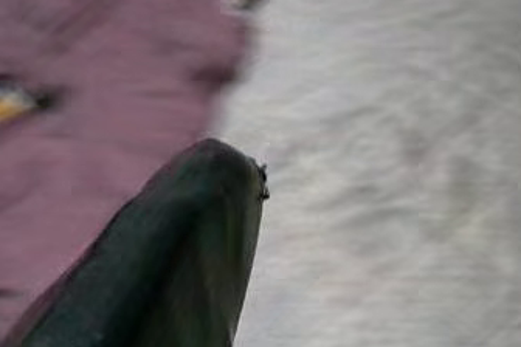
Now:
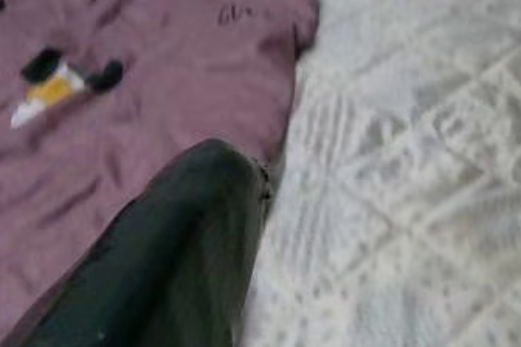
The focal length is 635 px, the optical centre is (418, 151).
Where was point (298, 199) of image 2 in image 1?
hidden
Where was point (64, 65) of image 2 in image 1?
[12, 88]
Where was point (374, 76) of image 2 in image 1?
[292, 106]
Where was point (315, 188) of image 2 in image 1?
hidden
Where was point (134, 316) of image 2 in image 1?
on the gripper
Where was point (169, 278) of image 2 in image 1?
on the gripper
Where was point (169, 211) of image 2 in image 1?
on the gripper
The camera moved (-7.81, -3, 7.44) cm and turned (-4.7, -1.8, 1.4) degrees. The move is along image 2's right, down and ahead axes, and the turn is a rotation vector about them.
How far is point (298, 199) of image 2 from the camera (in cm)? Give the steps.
In image 1: hidden, so can't triangulate
Estimated depth ≈ 52.6 cm
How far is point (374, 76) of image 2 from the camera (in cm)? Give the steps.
In image 1: (292, 106)
Lens distortion: small
With the camera's turn undone = (292, 106) rotated by (4.7, 1.8, -1.4) degrees = (310, 57)
Shift in x = 310 - 374 = -64 px
Pixels from centre = 310 - 418 = -108 px
Depth = (focal length * move right - pixels from centre * move ahead) / shift = (635 * (-7.81) - (-108) * 7.44) / (-64) = (-4959.35 - (-803.52)) / (-64) = -4155.83 / (-64) = 64.9 cm
